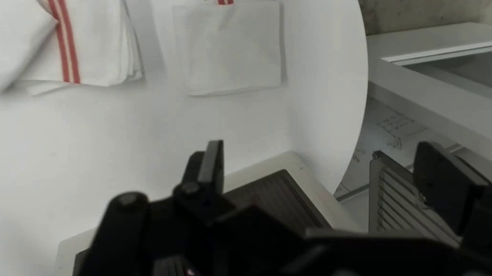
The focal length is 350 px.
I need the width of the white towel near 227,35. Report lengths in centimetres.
roughly 16.9 cm
